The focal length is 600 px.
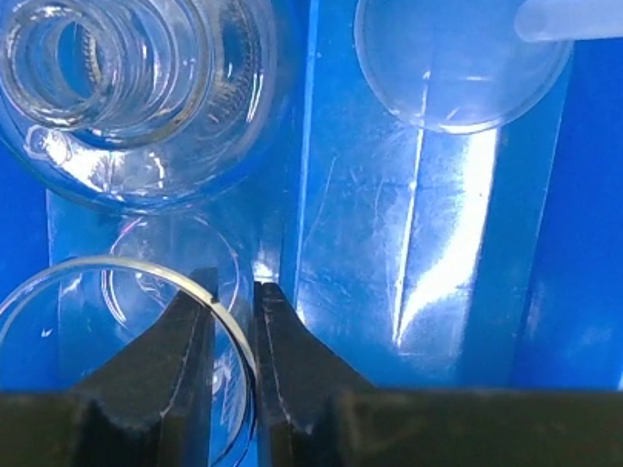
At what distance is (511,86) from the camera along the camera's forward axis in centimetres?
18.9

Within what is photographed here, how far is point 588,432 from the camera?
3.4cm

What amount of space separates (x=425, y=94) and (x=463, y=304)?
0.07 metres

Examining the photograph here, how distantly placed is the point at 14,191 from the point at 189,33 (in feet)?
0.26

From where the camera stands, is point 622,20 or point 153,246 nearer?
point 622,20

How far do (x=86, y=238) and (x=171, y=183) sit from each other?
0.07m

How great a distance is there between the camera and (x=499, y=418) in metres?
0.04

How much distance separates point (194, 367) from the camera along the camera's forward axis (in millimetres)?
90

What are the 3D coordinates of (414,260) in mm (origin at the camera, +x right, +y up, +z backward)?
(33, -9, -204)

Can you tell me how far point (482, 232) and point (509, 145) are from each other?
0.03 metres

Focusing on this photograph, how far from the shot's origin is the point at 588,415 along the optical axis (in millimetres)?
35

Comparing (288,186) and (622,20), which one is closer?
(622,20)

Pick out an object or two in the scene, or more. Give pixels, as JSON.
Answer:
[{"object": "clear glass beaker", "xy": [49, 315]}, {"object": "clear funnel", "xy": [465, 14]}]

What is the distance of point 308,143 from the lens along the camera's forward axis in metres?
0.18

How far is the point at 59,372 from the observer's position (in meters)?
0.20

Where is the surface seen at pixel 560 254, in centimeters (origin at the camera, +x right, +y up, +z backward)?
(7.4, -0.6, -18.9)

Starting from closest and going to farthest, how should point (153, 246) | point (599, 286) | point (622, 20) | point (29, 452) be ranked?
point (29, 452)
point (622, 20)
point (599, 286)
point (153, 246)

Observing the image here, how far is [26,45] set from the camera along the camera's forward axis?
0.10 metres
